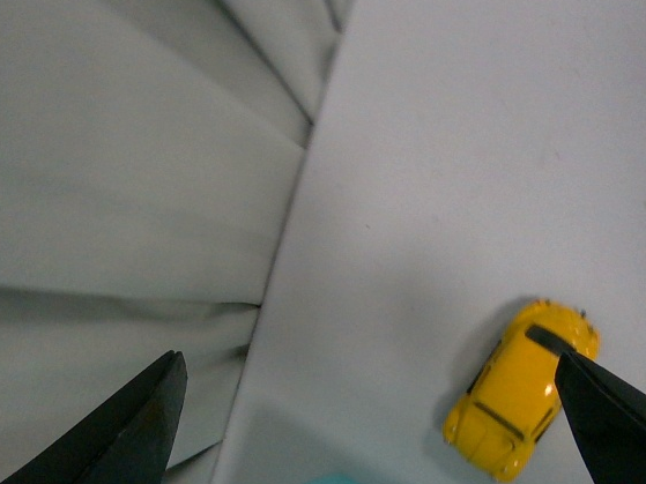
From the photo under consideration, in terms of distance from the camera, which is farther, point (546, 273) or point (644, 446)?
point (546, 273)

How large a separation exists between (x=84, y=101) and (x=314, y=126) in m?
0.208

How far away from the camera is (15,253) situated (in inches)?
6.34

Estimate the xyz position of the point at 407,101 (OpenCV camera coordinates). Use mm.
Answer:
(59, -99, 328)

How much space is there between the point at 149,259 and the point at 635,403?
0.661 ft

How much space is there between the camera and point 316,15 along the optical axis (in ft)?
1.053

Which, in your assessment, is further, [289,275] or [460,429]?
[289,275]

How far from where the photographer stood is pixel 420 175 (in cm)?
31.6

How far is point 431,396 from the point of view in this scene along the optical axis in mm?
291

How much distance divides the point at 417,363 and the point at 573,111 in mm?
184

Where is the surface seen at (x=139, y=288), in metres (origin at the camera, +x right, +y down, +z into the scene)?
(-0.090, 0.023, 0.224)

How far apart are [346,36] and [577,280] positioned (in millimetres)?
239

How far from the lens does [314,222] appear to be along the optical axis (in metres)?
0.345

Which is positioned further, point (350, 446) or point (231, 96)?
point (350, 446)

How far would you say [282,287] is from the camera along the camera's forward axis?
1.144 ft

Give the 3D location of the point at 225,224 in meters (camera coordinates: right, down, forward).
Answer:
(-0.058, -0.010, 0.278)

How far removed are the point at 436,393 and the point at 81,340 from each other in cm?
20.7

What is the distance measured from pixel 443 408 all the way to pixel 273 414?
126 mm

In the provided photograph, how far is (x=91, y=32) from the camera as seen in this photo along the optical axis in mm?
166

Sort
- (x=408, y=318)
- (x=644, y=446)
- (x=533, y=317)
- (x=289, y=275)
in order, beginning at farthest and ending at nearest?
(x=289, y=275) → (x=408, y=318) → (x=533, y=317) → (x=644, y=446)

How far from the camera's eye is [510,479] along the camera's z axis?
0.796 feet

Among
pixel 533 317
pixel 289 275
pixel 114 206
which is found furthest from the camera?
pixel 289 275

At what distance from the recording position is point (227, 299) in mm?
308
